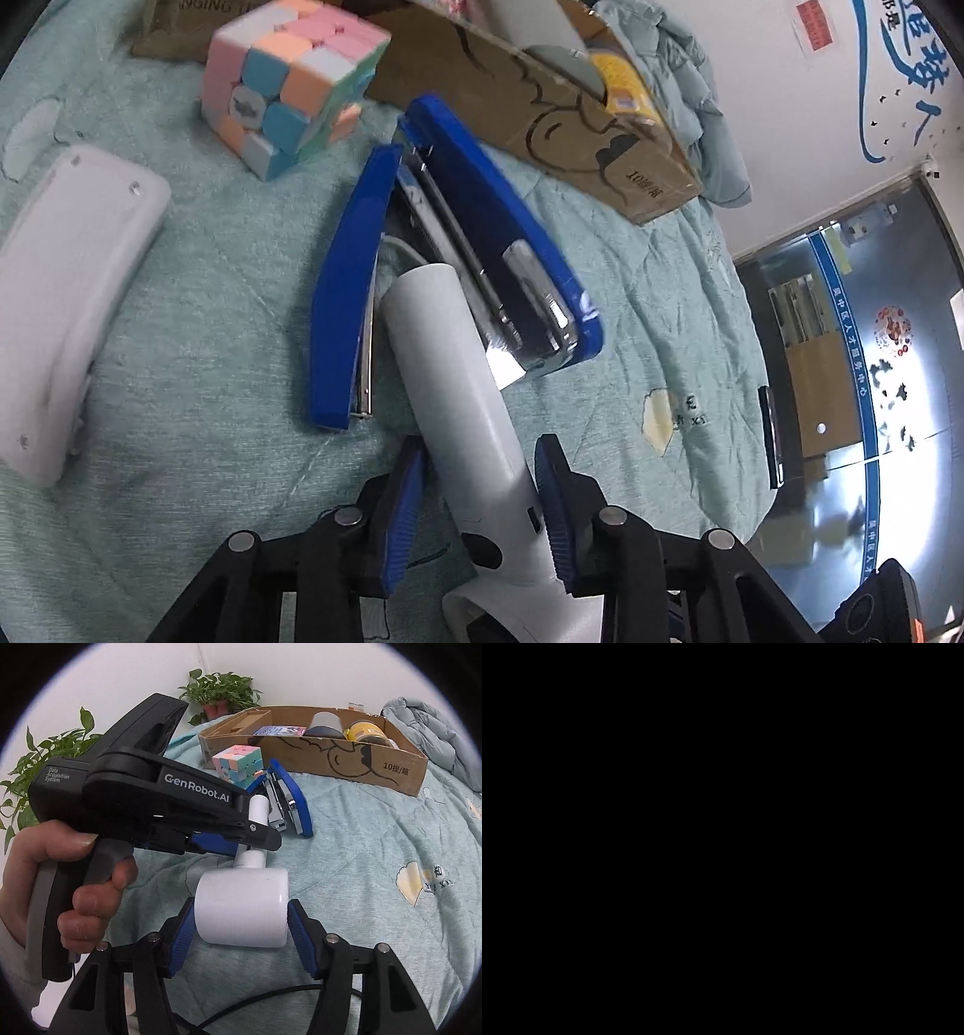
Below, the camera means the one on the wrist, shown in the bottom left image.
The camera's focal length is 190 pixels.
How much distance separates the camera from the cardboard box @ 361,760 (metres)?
0.203 m.
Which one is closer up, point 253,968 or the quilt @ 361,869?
Point 253,968.
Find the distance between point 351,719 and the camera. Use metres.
0.371 m.
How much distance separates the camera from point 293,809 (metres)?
0.164 m.
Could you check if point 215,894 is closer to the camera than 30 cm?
Yes.
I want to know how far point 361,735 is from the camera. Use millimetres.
184 mm.
